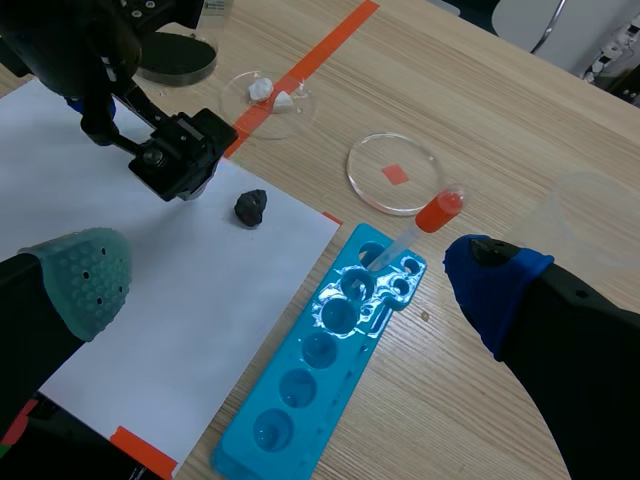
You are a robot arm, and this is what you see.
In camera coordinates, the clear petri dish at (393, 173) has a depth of 36.7 centimetres.
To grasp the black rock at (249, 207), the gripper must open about 2.2 centimetres.
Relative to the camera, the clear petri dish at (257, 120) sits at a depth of 36.7 centimetres.
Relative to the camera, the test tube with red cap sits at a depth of 15.9 centimetres.
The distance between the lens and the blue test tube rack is 18.6 centimetres.
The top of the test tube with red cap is 15.9 centimetres above the table.
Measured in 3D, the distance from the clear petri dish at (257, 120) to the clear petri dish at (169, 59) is 11.0 centimetres.
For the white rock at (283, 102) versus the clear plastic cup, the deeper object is the white rock.
